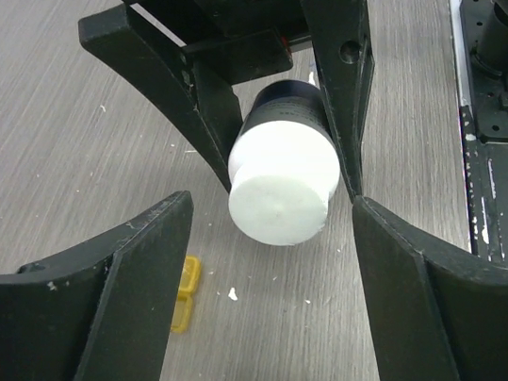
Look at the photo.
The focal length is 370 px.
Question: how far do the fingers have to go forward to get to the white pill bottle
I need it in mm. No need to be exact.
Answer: 5 mm.

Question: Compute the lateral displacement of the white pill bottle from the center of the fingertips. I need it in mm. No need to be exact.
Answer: Right 5 mm.

